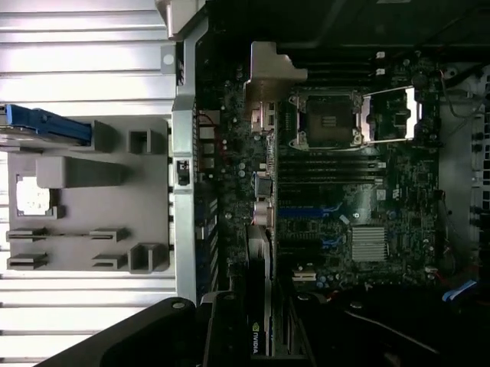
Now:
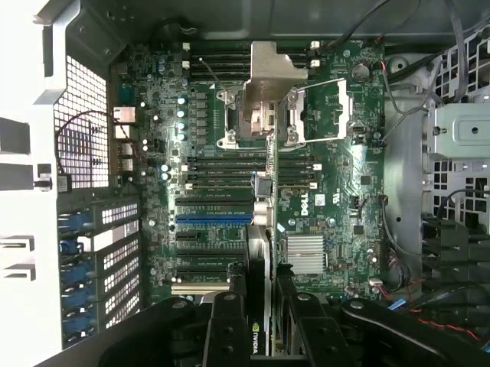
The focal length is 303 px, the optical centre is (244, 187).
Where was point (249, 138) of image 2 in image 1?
[320, 138]
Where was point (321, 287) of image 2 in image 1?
[382, 274]
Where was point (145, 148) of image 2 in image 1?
[224, 148]
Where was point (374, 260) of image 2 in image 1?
[431, 249]
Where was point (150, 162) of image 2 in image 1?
[228, 160]
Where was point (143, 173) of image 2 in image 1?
[223, 171]
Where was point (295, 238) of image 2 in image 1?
[359, 229]
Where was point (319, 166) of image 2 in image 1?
[384, 164]
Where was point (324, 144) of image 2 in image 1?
[385, 144]
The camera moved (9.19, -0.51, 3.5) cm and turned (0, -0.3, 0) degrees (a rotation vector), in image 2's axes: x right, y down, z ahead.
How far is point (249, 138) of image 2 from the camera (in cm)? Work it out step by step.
In image 1: (320, 138)
Lens distortion: small
Without the rotation = (320, 138) rotated by (0, 0.3, 0) degrees = (322, 138)
Shift in x = 322 − 249 = 73 px
Pixels from centre = 322 − 244 = 78 px
Depth = (focal length × move right − pixels from centre × move ahead) / shift = (303 × 9.19 − 78 × 3.5) / 73 = (2784.57 − 273) / 73 = 2511.57 / 73 = 34.4 cm
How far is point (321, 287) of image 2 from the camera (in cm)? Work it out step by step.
In image 1: (382, 274)
Lens distortion: small
Without the rotation = (382, 274) rotated by (0, 0.3, 0) degrees = (384, 274)
Shift in x = 384 − 321 = 63 px
Pixels from centre = 384 − 244 = 140 px
Depth = (focal length × move right − pixels from centre × move ahead) / shift = (303 × 9.19 − 140 × 3.5) / 63 = (2784.57 − 490) / 63 = 2294.57 / 63 = 36.4 cm
